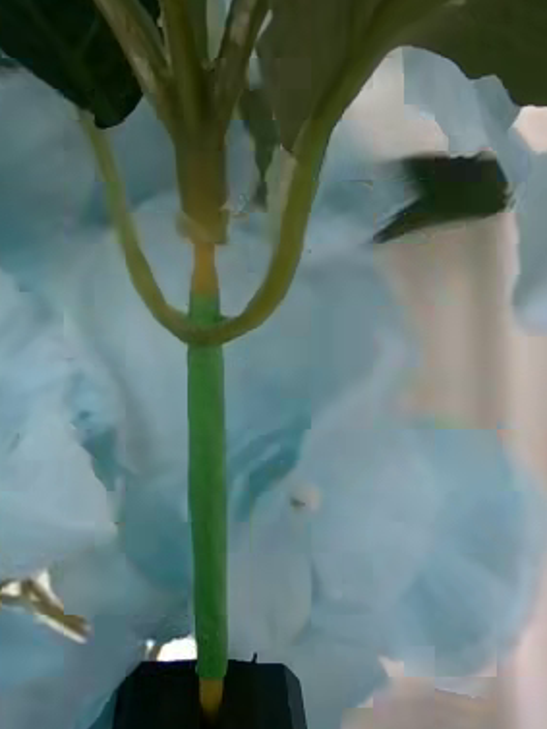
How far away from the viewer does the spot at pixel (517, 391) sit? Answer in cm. 30.5
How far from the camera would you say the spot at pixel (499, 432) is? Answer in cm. 30.7
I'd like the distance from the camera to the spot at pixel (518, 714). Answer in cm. 32.6
